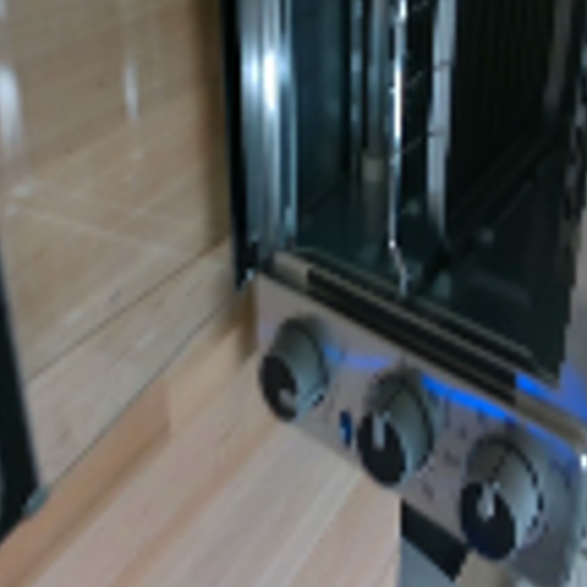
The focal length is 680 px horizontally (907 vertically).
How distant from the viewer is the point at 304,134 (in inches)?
15.77

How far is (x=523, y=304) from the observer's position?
34.9 cm

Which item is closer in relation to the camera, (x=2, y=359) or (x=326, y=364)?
(x=2, y=359)

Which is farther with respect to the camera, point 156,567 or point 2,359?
point 156,567

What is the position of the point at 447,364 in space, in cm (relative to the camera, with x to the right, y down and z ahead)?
(7.7, 2.7, 33.5)

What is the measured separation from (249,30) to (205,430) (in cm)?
18.1

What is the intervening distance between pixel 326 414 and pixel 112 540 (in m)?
0.127

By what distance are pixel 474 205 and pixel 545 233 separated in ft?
0.140

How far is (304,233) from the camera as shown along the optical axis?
0.400 meters

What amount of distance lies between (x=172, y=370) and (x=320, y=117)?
0.143 m

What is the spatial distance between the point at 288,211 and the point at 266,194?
1.7 cm

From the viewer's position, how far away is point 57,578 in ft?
1.115

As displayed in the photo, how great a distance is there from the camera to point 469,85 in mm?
366

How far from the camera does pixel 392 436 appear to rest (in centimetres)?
33.6

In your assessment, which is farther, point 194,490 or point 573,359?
point 194,490

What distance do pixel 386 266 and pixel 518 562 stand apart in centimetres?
13.4

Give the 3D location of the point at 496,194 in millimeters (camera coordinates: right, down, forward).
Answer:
(127, -46, 423)

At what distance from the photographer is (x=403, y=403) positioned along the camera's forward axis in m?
0.341

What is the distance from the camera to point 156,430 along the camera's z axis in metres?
0.379

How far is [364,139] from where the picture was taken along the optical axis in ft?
1.449

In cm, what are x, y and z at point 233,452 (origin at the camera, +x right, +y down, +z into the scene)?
(-4.0, 7.9, 44.8)
